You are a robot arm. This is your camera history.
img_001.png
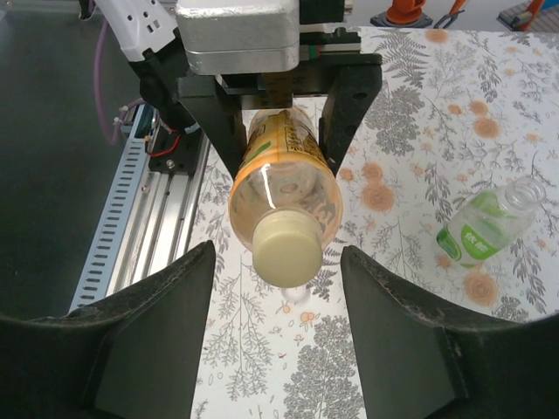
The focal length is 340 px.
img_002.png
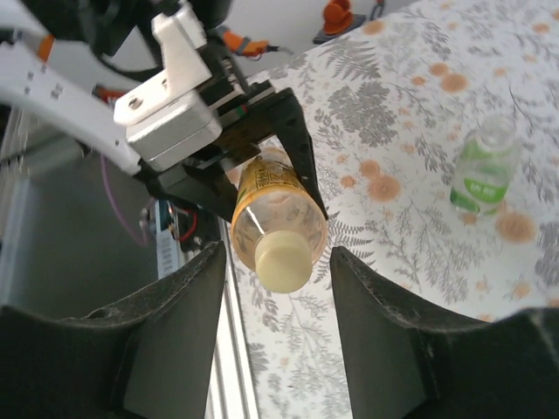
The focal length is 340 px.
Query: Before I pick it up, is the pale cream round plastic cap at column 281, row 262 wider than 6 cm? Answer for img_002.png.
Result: Nope.
